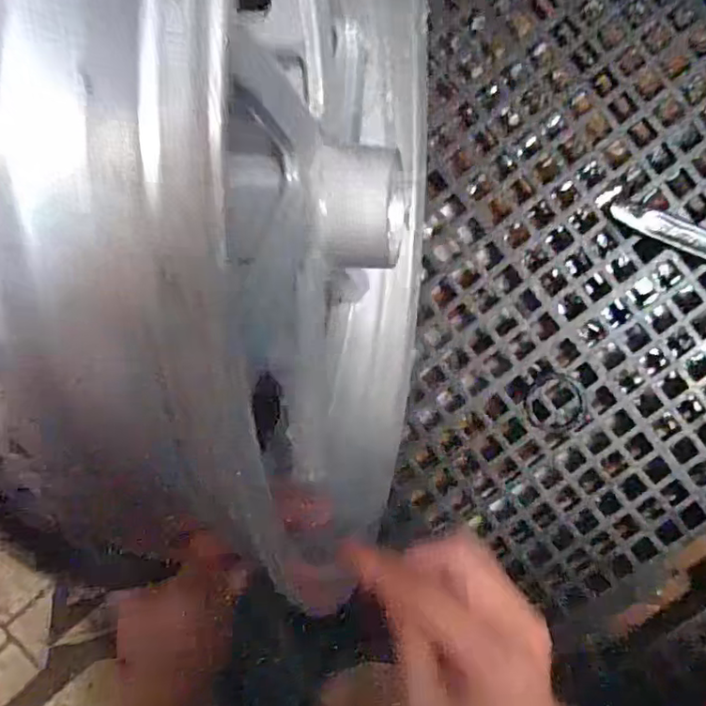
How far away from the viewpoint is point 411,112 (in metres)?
0.439

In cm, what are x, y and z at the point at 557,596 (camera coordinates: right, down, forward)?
(17.8, 21.2, 48.8)

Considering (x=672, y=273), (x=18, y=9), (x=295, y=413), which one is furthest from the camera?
(x=672, y=273)

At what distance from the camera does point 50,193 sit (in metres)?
0.159

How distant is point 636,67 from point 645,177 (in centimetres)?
8.7

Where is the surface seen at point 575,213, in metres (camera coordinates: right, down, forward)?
(0.182, -0.112, 0.471)

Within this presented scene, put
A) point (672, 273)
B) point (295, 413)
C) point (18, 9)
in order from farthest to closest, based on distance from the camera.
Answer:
point (672, 273), point (295, 413), point (18, 9)

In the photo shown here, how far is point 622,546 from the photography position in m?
0.479

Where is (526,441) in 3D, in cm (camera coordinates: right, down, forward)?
(15.0, 7.7, 49.1)

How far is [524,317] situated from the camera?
0.484 metres

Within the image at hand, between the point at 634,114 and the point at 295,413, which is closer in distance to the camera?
the point at 295,413

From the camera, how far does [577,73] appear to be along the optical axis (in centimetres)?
47.3

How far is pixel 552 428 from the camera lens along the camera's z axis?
485 mm

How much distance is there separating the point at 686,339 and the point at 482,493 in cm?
21.3

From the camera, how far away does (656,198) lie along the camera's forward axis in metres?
0.456

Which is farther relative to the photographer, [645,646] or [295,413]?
[645,646]

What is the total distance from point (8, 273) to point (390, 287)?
33.8cm

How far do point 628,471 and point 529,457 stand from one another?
8.3cm

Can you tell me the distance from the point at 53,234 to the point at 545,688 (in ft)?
0.908

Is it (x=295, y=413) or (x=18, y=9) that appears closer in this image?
(x=18, y=9)

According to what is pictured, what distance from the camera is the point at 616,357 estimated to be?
470mm

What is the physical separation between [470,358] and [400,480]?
0.402 feet

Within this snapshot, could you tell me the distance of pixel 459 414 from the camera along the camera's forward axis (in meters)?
0.506
